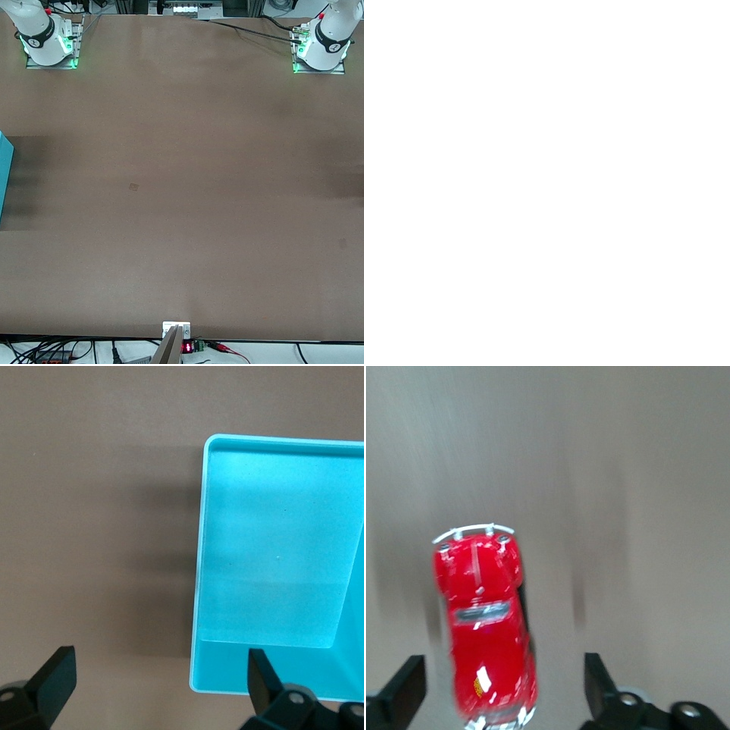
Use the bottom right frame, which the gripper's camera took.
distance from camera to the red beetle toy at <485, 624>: 150mm
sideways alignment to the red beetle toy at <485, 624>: 10mm left
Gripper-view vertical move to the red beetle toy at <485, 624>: up
